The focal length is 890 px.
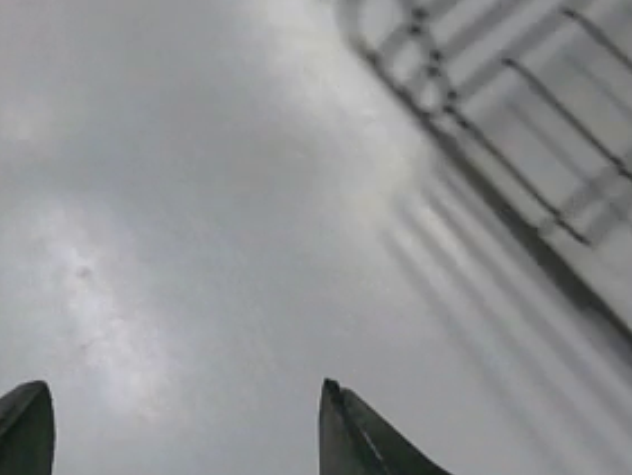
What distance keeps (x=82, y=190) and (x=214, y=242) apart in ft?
0.226

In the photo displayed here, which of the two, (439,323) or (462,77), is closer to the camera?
(439,323)

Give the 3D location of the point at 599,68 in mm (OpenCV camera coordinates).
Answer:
(113, -67, 376)

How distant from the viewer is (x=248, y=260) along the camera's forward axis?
377mm

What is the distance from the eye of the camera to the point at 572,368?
34.7 centimetres

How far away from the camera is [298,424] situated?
355 mm

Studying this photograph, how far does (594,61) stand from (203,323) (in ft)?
0.629

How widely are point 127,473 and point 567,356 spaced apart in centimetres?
18.2

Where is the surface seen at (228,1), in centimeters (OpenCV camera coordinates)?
(-4.1, -10.8, 41.1)

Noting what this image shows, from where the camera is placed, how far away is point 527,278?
1.175ft

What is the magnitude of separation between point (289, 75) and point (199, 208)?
0.232 ft

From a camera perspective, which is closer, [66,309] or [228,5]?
[66,309]

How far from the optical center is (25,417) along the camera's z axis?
0.126 metres

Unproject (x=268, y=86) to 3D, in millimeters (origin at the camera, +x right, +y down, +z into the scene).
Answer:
(-22, -66, 396)

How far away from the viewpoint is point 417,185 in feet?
1.229

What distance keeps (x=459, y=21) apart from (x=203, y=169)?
0.413 ft

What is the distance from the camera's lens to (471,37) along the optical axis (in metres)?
0.389

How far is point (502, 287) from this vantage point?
0.358 meters

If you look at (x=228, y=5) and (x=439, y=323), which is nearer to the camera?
(x=439, y=323)

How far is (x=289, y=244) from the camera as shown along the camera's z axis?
1.232 ft

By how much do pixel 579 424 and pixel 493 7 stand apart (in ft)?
0.576
